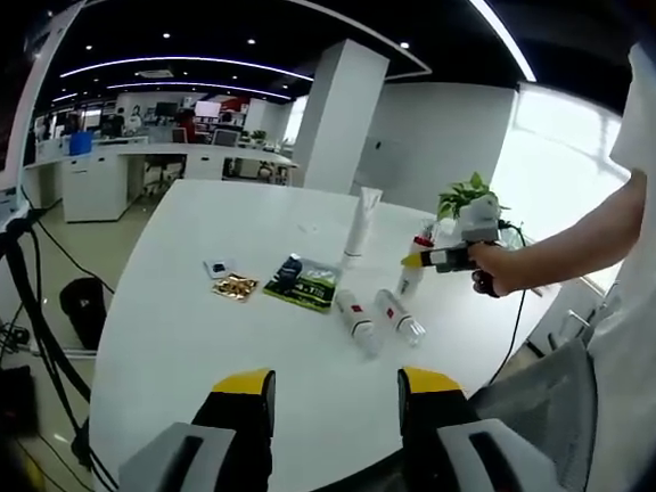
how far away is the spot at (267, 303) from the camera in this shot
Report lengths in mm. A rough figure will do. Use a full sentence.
The distance from the camera to the spot at (267, 303) comes out to 365 mm.
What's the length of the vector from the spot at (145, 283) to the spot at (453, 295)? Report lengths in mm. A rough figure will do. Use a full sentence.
As the crow flies, the spot at (145, 283) to the spot at (453, 295) is 676 mm.
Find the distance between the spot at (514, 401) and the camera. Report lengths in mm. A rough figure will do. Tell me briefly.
The camera depth at the spot at (514, 401) is 203 mm.
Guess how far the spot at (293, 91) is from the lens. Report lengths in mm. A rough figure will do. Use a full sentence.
The camera sees the spot at (293, 91) at a depth of 5424 mm.
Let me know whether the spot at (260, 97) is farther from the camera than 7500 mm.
Nope
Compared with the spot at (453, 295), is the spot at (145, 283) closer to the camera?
Yep
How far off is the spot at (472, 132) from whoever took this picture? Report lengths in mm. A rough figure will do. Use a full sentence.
The spot at (472, 132) has a depth from the camera of 2272 mm.
